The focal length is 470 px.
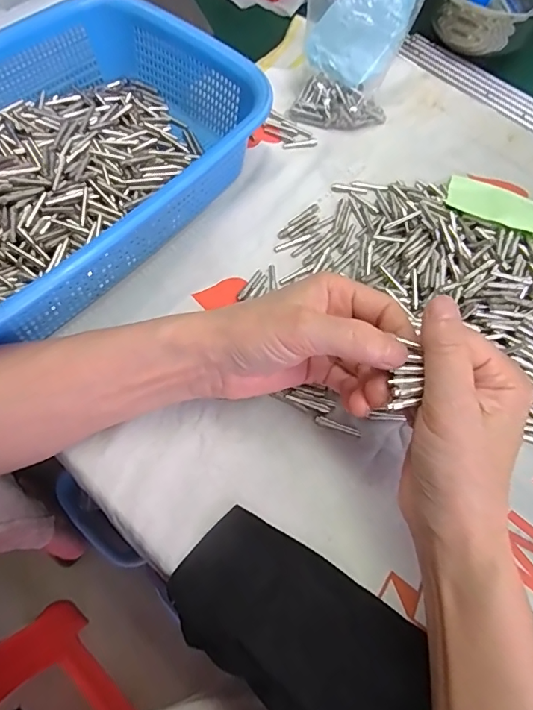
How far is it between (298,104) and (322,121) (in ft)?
0.090

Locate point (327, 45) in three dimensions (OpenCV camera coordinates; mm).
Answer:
(50, -255, 370)

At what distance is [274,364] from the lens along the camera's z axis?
233 mm

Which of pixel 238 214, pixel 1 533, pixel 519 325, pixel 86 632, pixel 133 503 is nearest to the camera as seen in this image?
pixel 133 503

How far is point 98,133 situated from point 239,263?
0.529 ft

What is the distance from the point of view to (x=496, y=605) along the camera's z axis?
20.1 centimetres

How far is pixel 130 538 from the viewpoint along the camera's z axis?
0.891 ft

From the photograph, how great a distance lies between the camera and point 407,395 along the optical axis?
0.220 meters

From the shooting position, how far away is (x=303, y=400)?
30.0cm

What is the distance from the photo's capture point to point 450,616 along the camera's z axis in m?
0.213

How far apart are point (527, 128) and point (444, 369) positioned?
326mm

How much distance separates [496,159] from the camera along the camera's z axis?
40.1cm

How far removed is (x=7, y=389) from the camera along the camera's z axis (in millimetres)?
248

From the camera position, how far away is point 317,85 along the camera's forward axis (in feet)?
1.289

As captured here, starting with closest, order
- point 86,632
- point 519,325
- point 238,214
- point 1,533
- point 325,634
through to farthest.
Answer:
point 325,634 → point 519,325 → point 238,214 → point 1,533 → point 86,632

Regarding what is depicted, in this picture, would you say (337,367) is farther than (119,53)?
No

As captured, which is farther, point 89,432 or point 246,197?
point 246,197

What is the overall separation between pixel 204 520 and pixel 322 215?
9.37 inches

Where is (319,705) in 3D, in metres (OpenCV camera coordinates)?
(0.025, 0.165, 0.238)

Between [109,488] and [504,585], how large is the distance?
20.1 cm

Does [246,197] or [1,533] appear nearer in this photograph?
[246,197]

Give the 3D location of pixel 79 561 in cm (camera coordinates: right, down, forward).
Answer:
(-36.1, 39.5, 93.0)

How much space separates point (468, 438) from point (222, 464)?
0.461 ft
